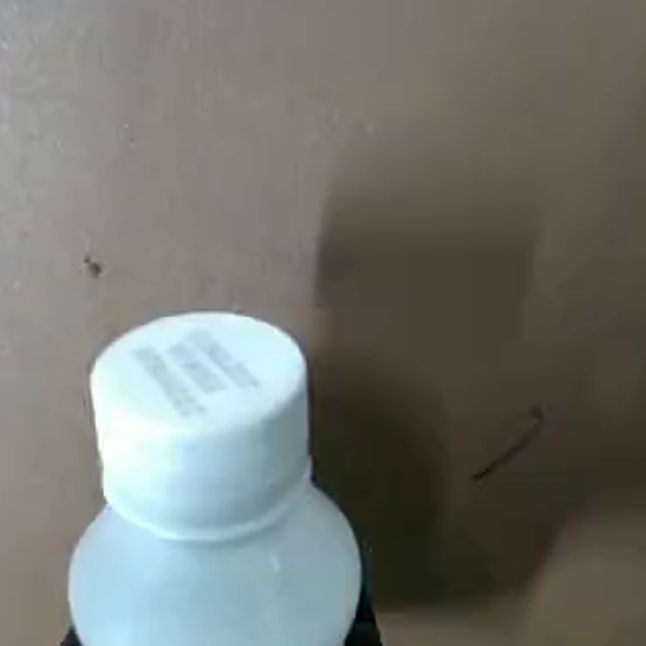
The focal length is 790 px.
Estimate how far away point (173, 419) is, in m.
0.095
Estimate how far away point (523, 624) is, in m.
0.176
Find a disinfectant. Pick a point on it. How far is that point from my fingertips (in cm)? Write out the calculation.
Where the fingertips would meet: at (233, 620), depth ~ 15.6 cm
Disinfectant: at (202, 466), depth ~ 9.5 cm
Forward = object depth - fingertip depth = 9.5 - 15.6 = -6.1 cm
Right of the fingertips ~ -0.1 cm
Down from the fingertips ~ -4.0 cm
Straight-line distance = sqrt(forward**2 + right**2 + down**2) = sqrt((-6.1)**2 + (-0.1)**2 + (-4.0)**2) = 7.3 cm
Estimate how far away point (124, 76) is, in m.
0.123
